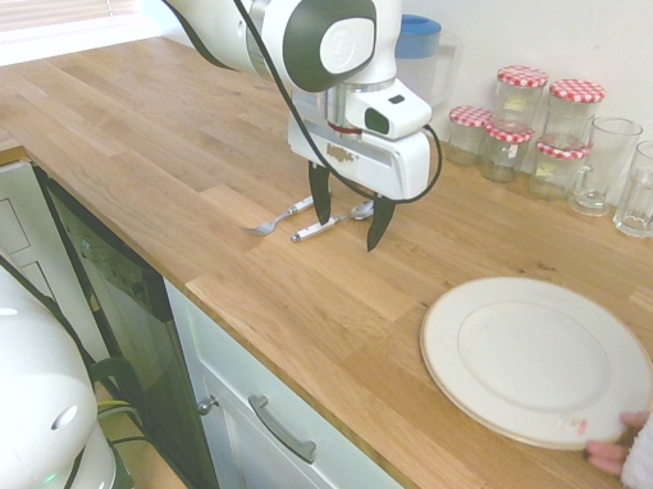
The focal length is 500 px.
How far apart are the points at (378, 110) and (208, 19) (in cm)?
18.3
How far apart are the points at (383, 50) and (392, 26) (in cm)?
2.4
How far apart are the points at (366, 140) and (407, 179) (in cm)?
6.5
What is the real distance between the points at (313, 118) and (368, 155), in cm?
9.0
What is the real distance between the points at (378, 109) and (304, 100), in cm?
13.0
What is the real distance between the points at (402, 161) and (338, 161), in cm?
10.3
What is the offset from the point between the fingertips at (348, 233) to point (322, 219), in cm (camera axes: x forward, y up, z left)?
1.0, 2.0, 3.7
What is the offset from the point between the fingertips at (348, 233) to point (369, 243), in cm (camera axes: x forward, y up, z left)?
-3.6, -1.6, -2.6
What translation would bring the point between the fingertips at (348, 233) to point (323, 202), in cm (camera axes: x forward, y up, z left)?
-0.7, 4.1, 3.5
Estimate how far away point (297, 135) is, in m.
0.641
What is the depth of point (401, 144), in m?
0.527
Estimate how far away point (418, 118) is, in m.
0.527
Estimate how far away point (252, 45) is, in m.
0.448
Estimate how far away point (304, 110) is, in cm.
61.2
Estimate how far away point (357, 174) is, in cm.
59.8
